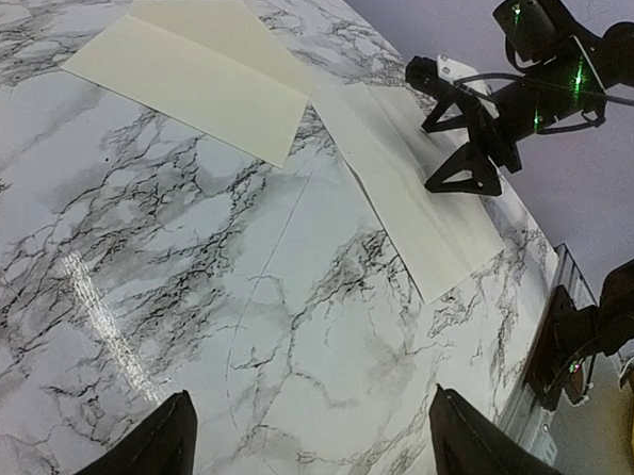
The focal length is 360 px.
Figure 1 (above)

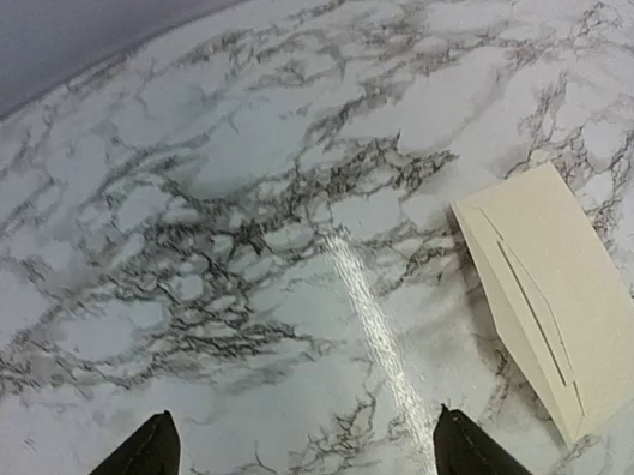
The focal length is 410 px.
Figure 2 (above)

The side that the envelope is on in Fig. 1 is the left.
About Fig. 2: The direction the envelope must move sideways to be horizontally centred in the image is left.
